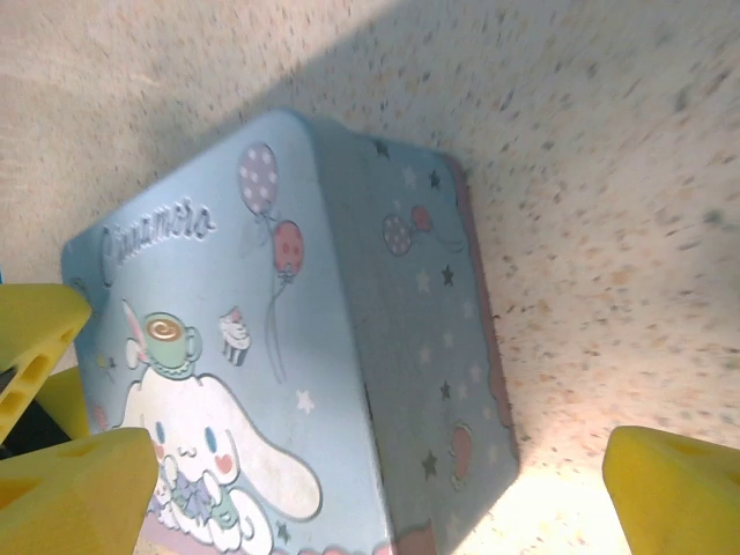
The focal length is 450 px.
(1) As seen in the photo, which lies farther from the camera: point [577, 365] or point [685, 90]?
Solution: point [577, 365]
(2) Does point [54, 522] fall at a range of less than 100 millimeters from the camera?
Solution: yes
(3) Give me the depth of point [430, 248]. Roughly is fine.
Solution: approx. 131 millimeters
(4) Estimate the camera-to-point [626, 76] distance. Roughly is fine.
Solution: approx. 124 millimeters
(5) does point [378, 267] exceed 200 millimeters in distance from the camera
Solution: no
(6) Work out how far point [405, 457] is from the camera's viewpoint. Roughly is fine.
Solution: approx. 106 millimeters
